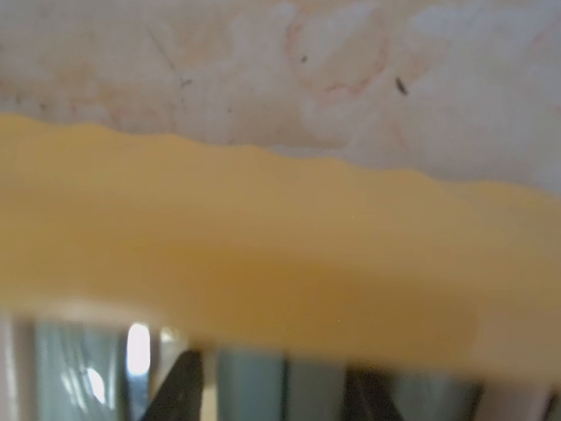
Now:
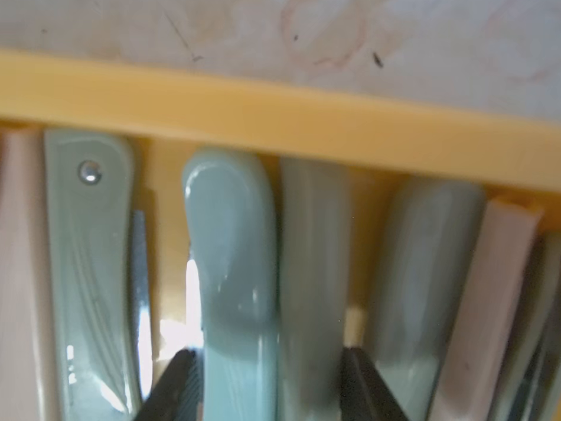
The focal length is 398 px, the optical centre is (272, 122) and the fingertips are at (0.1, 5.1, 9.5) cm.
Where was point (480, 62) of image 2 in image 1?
[522, 90]
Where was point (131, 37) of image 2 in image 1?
[107, 57]
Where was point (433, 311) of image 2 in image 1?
[449, 403]
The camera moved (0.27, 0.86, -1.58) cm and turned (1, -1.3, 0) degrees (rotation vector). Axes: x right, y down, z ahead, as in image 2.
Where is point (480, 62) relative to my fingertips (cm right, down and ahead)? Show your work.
In image 1: (522, 90)
Lens distortion: small
Corrected for the turn = (522, 90) rotated by (-1, 1.3, 0) degrees = (534, 97)
Shift in x = 534 - 480 = 54 px
Pixels from centre = 534 - 272 = 262 px
Depth = (focal length · move right - pixels from centre · move ahead) / shift = (398 · 0.27 - 262 · (-1.58)) / 54 = (107.46 - (-413.96)) / 54 = 521.42 / 54 = 9.7 cm
Right of the camera = (x - centre x) · depth / focal length = (480 - 272) · 9.7 / 398 = 5.1 cm
Down from the camera = (y - centre y) · depth / focal length = (62 - 122) · 9.7 / 398 = -1.5 cm
Offset = (right, down, depth) - fingertips = (5.1, -1.5, 9.7) - (0.1, 5.1, 9.5) = (5.0, -6.6, 0.2) cm
Between the fingers? no
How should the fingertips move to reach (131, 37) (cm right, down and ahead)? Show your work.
In image 1: (107, 57)
Lens distortion: small, but non-square pixels can throw off triangulation
Depth by eye ≈ 10.0 cm
Right of the camera = (x - centre x) · depth / focal length = (131 - 272) · 10.0 / 398 = -3.5 cm
Down from the camera = (y - centre y) · depth / focal length = (37 - 122) · 10.0 / 398 = -2.1 cm
Offset = (right, down, depth) - fingertips = (-3.5, -2.1, 10.0) - (0.1, 5.1, 9.5) = (-3.6, -7.2, 0.5) cm
Between the fingers? no
